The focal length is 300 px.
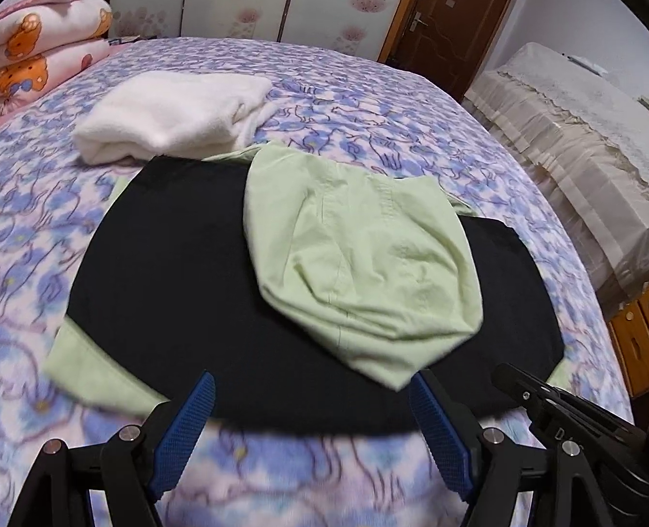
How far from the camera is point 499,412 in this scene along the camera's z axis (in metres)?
0.23

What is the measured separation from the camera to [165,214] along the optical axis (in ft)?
0.89

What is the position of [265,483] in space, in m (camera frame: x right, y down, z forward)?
(-0.040, 0.152, 0.163)

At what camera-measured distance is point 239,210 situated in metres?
0.29

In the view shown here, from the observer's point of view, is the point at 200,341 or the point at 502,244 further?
the point at 502,244

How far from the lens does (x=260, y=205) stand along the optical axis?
0.27 metres

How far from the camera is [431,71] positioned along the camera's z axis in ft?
7.50

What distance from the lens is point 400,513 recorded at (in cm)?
16.5

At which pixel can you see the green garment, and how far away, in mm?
(359, 268), 285 mm

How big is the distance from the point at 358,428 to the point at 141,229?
26.4 centimetres

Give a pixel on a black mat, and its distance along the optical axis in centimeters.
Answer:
[175, 278], 22.9 centimeters

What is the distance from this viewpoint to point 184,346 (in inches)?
7.72

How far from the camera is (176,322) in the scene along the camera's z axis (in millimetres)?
206

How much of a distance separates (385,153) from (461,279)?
0.28 m

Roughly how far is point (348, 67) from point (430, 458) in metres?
1.25

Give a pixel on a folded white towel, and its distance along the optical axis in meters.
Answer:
[175,113], 0.353 meters

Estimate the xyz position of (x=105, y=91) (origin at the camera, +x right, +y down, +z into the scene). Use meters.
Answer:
(-0.534, -0.459, 0.505)

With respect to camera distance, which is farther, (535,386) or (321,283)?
(321,283)

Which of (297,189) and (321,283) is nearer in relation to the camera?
(321,283)

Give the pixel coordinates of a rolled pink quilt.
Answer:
(29,50)

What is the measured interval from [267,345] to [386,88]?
97.8 cm
